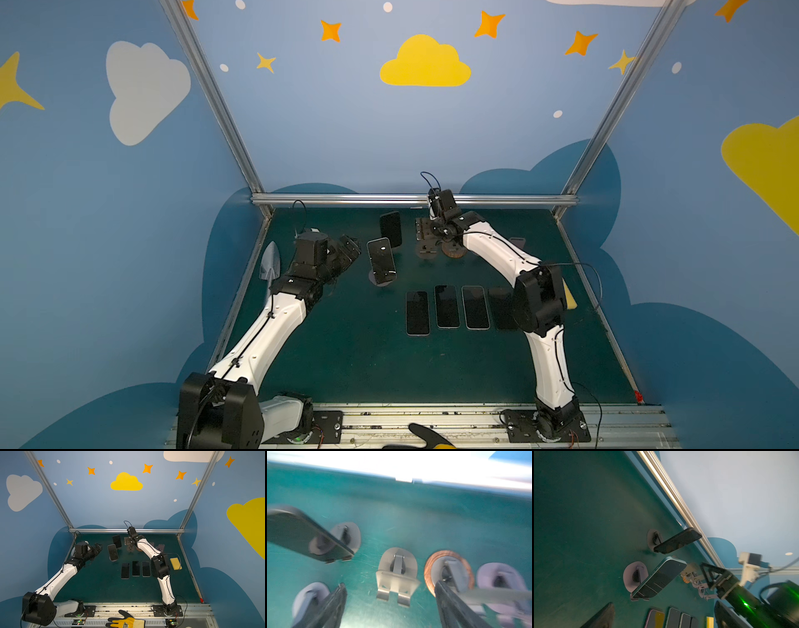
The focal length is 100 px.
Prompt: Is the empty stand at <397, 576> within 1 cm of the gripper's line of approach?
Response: No

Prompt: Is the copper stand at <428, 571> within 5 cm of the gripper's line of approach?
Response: No

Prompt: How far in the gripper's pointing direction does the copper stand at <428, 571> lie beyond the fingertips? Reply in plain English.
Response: Roughly 8.7 cm ahead of the tips.

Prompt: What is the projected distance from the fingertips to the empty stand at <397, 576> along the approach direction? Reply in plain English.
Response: Around 2.9 cm forward.

